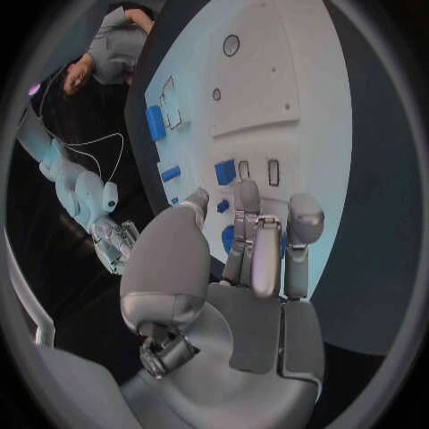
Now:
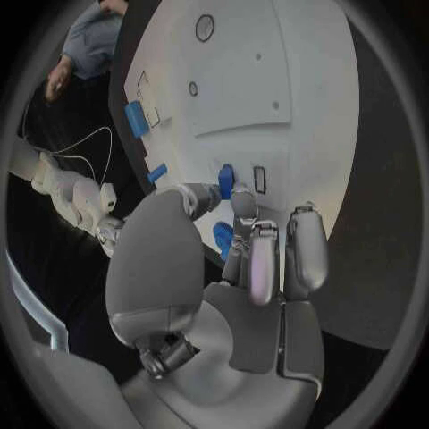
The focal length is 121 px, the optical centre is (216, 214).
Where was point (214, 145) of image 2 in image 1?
[231, 144]
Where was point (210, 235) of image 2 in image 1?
[218, 242]
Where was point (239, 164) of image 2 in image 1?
[251, 161]
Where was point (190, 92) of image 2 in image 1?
[214, 97]
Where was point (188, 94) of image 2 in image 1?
[211, 99]
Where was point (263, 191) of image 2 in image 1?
[276, 184]
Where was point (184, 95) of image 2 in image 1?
[207, 100]
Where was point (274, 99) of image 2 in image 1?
[286, 102]
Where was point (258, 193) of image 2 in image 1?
[272, 186]
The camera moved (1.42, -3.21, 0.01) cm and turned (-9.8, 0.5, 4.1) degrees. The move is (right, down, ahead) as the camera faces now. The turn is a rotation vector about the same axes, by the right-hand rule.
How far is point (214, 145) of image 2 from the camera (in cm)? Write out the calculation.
Match in image 1: (231, 144)
Lens distortion: too large to triangulate
Depth by eye ~ 12.7 cm
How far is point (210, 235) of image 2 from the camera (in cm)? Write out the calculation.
Match in image 1: (218, 242)
Lens distortion: too large to triangulate
Depth by eye ~ 27.1 cm
